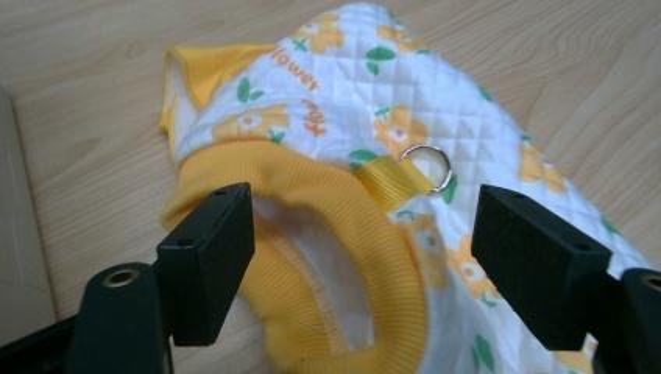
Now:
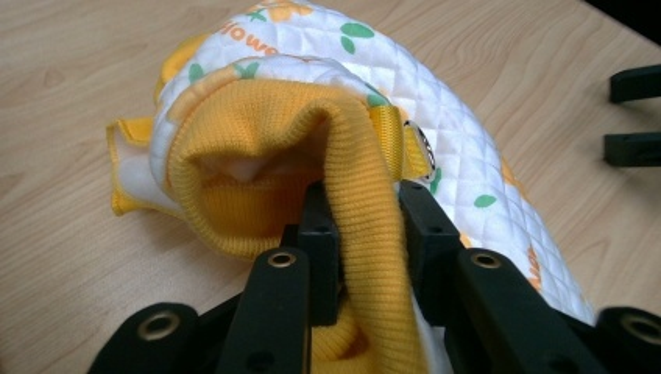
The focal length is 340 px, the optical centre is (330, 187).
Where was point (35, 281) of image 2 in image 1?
[99, 244]
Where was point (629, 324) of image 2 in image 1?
on the gripper
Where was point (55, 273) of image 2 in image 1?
[117, 239]
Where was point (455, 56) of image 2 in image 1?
[555, 48]
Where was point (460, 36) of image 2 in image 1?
[562, 25]
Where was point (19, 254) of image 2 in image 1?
[88, 216]
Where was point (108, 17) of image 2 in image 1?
out of view
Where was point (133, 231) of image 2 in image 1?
hidden
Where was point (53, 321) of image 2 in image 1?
hidden
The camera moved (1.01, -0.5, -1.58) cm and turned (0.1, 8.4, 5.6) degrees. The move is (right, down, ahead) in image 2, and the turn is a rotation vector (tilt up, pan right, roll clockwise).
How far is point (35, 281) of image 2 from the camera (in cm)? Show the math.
Same point in image 1: (99, 244)
Lens distortion: small
With the camera's turn undone = (99, 244) rotated by (-0.1, -8.4, -5.6) degrees = (25, 279)
Disparity in x = 25 - 35 = -10 px
Pixels from centre = 25 - 330 = -305 px
Depth = (focal length · move right - pixels from centre · move ahead) / disparity = (340 · 1.01 - (-305) · (-1.58)) / (-10) = (343.4 - 481.9) / (-10) = -138.5 / (-10) = 13.8 cm
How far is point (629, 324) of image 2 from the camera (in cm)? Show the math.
Same point in image 1: it moves with the camera, so can't triangulate
Estimated depth ≈ 5.7 cm
